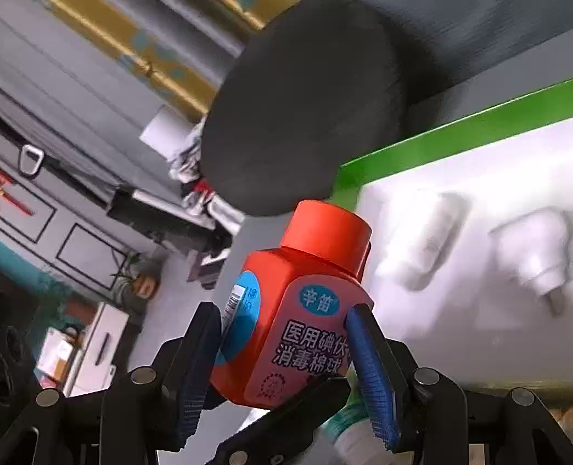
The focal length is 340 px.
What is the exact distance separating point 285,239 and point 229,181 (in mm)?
424

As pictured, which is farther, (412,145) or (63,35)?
(63,35)

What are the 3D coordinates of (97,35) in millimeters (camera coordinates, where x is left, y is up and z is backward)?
(706, 737, -968)

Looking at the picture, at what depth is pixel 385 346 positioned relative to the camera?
0.303ft

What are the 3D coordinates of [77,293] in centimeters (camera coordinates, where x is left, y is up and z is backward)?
(139.7, -41.3, -193.4)

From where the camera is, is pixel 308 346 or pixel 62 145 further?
pixel 62 145

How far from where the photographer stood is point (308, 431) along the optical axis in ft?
0.333

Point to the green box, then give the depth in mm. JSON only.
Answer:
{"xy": [494, 124], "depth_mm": 221}

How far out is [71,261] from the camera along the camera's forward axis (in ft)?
6.628

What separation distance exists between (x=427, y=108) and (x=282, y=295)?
1.318 feet

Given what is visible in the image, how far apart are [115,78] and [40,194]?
1.384 m

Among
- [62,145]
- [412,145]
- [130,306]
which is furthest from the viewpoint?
[130,306]

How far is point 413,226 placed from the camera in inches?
10.38

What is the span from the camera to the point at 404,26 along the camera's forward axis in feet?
1.265

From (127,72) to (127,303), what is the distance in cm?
158.1

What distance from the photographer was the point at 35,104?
1.317m

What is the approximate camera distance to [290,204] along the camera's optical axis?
49.2 cm

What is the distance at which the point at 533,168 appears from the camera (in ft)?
0.745
